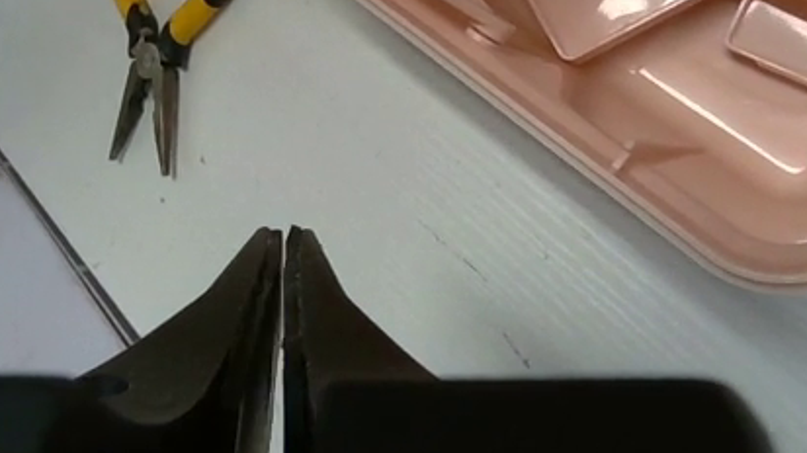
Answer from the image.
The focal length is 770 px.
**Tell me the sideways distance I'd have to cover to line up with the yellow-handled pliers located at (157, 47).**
From here, 7.7 centimeters to the left.

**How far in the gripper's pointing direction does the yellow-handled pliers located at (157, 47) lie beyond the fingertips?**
21.1 centimeters more.

